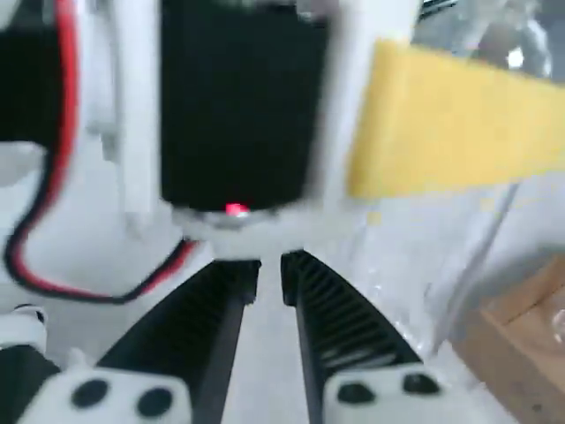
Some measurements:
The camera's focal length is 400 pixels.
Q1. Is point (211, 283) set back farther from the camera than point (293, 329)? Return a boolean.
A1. False

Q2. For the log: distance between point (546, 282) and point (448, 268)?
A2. About 6.7 cm

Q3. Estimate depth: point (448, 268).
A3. About 32.2 cm

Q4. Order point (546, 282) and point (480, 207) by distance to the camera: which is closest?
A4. Point (546, 282)

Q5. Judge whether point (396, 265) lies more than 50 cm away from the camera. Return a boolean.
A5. False

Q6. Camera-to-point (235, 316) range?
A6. About 11.2 cm

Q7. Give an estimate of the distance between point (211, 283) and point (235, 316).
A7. About 1.3 cm

